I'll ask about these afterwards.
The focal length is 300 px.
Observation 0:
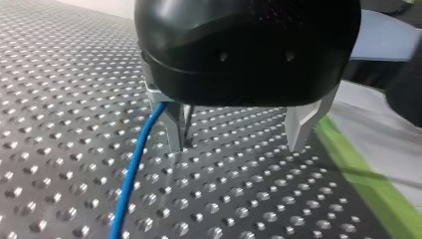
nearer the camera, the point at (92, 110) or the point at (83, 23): the point at (92, 110)
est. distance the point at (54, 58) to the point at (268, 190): 28 cm
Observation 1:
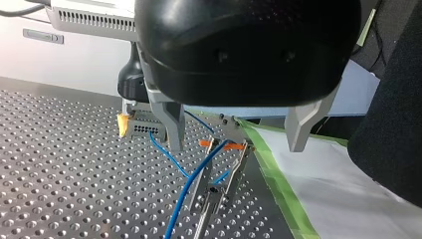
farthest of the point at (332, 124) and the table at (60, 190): the point at (332, 124)
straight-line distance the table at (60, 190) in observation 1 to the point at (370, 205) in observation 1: 52 cm
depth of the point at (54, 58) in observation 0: 34 cm
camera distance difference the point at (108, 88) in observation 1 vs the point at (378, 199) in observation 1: 49 cm
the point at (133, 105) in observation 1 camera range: 34 cm
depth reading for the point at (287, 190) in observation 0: 23 cm
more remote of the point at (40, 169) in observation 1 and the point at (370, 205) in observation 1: the point at (370, 205) in observation 1
